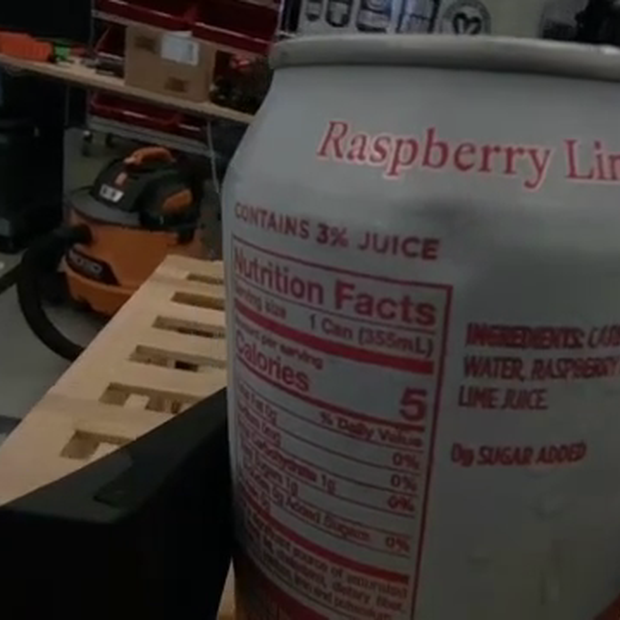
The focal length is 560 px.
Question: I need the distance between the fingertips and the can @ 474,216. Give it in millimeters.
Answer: 62

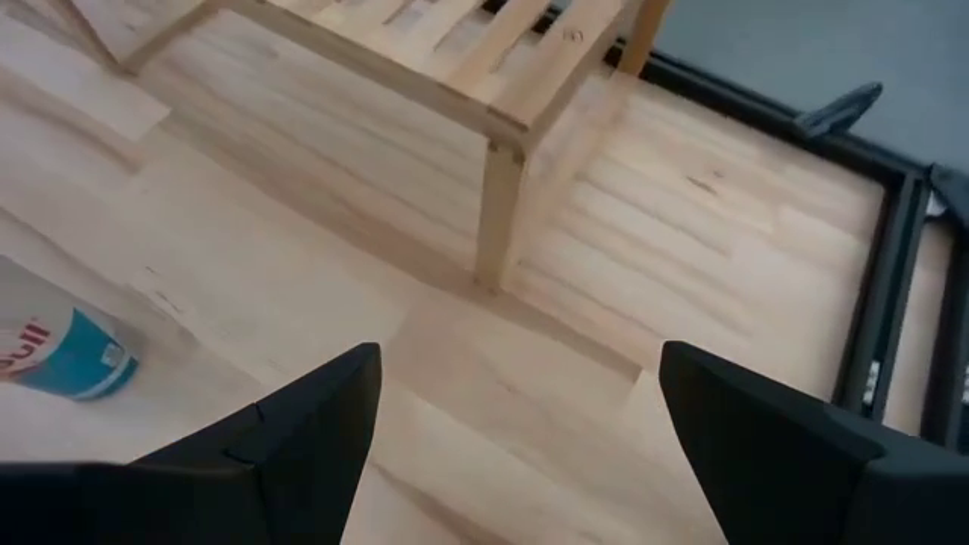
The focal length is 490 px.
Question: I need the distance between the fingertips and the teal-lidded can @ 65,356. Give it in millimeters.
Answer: 263

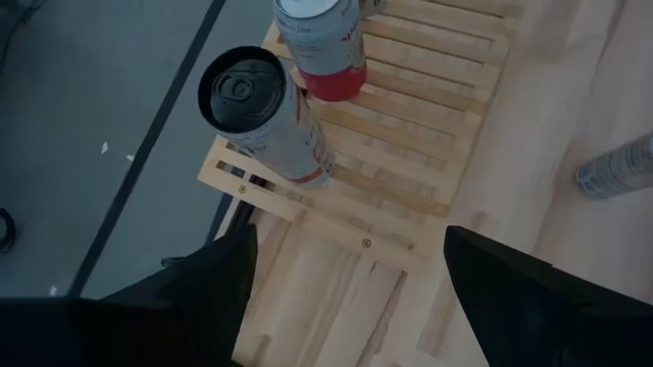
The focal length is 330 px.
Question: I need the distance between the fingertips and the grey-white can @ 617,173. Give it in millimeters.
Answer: 395

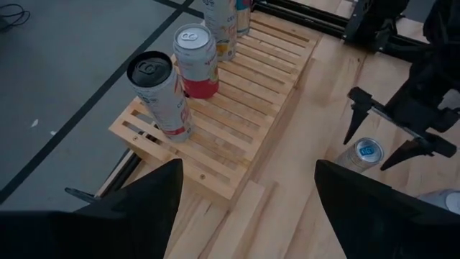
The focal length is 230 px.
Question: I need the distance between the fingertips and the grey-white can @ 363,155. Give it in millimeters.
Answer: 388

